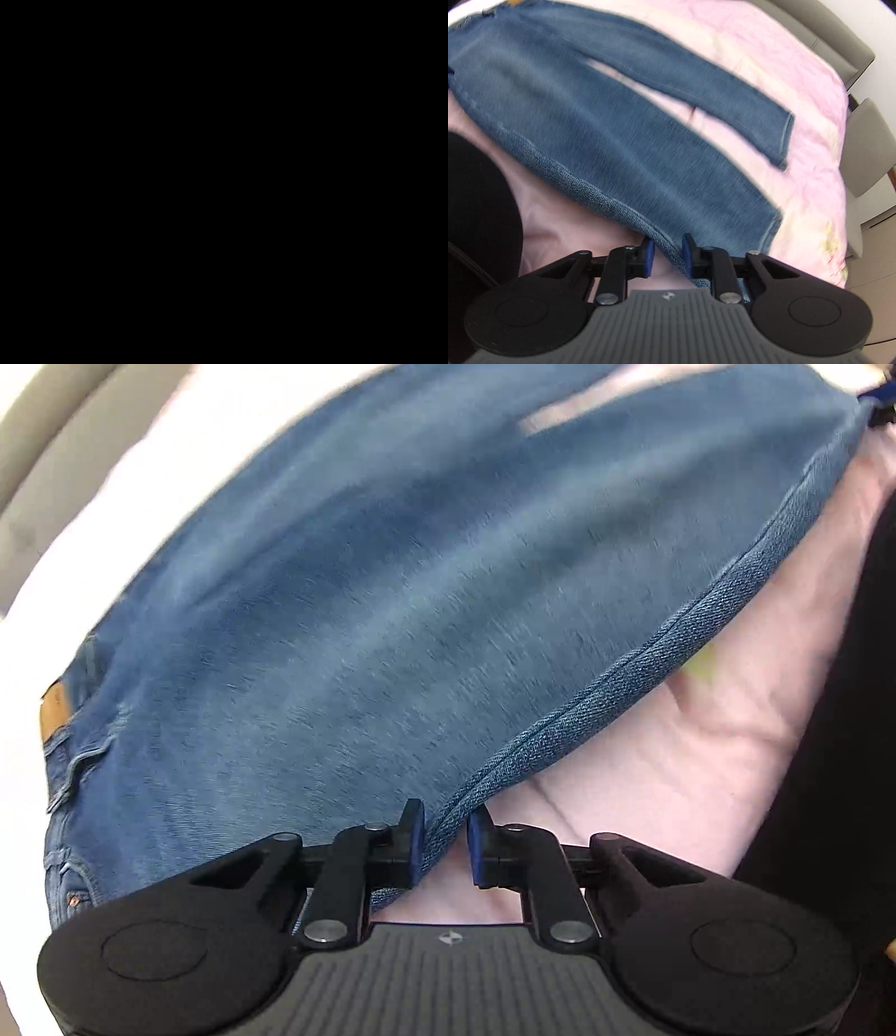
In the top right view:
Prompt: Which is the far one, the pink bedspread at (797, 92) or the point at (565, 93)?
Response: the pink bedspread at (797, 92)

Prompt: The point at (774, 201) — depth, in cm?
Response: 27.3 centimeters

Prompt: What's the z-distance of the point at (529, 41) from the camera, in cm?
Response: 24.1 centimeters

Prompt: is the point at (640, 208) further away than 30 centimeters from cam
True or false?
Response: false

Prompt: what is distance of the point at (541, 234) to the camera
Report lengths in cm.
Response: 16.5 centimeters

